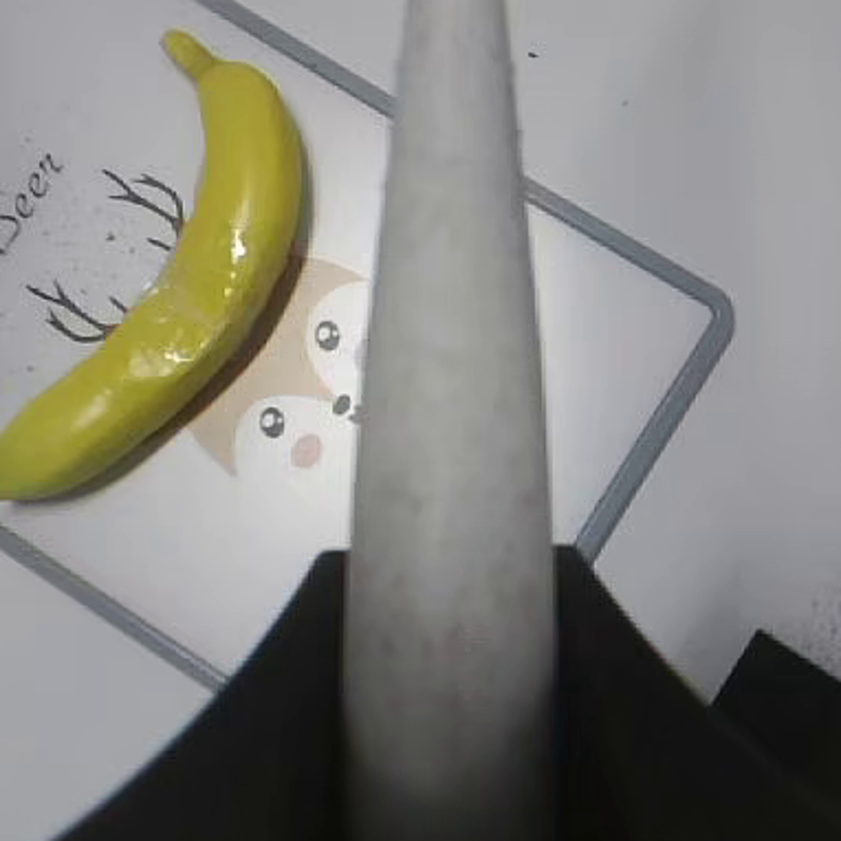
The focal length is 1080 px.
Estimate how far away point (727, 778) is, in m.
0.075
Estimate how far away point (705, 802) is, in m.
0.072
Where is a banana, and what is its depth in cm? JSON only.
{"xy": [190, 324], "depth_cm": 37.6}
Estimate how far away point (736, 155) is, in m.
0.397
